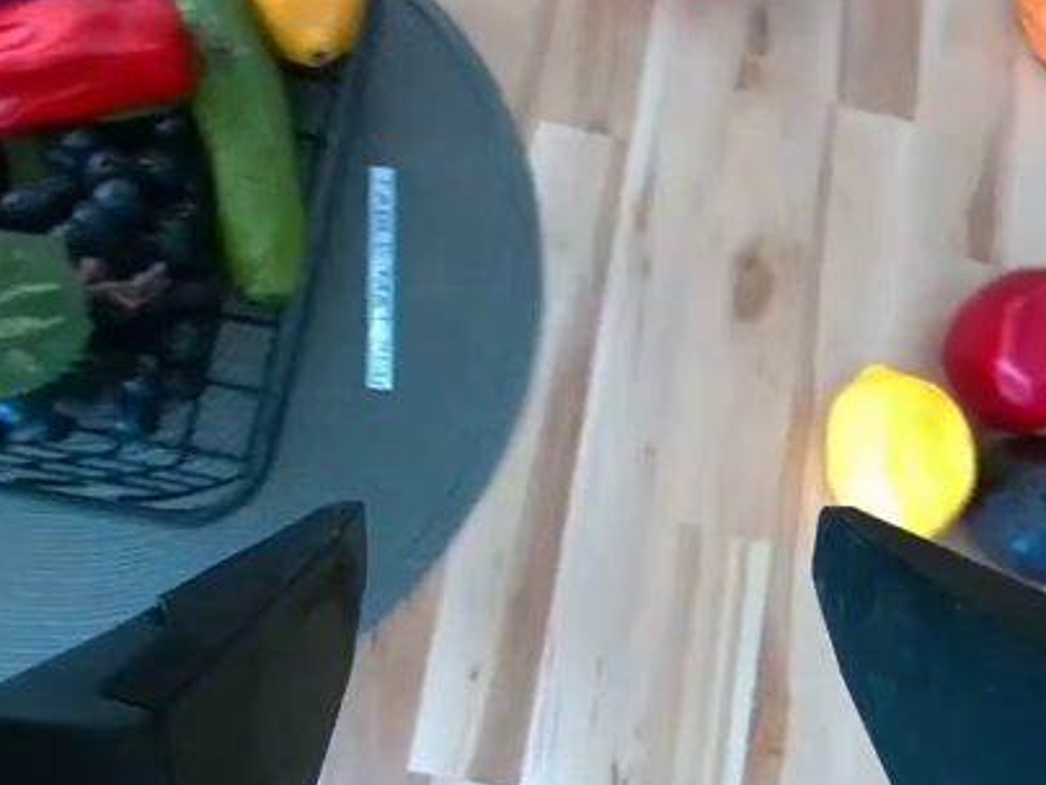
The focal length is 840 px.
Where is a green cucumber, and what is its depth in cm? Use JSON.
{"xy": [244, 112], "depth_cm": 31.2}
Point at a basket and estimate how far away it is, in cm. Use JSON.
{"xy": [184, 473], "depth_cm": 32.6}
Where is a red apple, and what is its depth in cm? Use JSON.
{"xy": [1039, 331], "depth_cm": 31.9}
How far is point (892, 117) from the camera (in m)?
0.39
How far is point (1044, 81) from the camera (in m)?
0.40
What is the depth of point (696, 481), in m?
0.35
